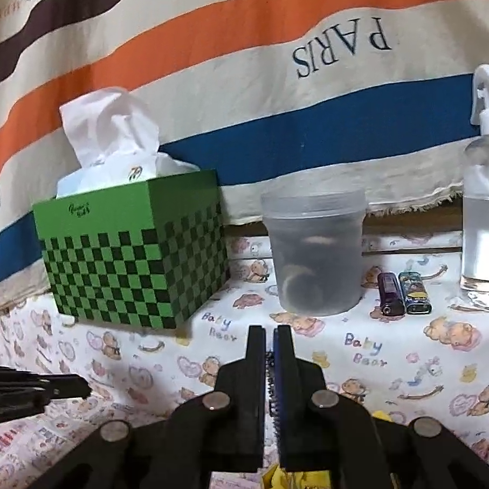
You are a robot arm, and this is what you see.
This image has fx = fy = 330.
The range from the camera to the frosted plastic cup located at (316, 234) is 26 cm.
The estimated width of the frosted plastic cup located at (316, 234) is 8 cm.
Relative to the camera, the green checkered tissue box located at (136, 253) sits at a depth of 27 cm.
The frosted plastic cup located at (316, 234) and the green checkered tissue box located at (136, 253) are 15 cm apart.
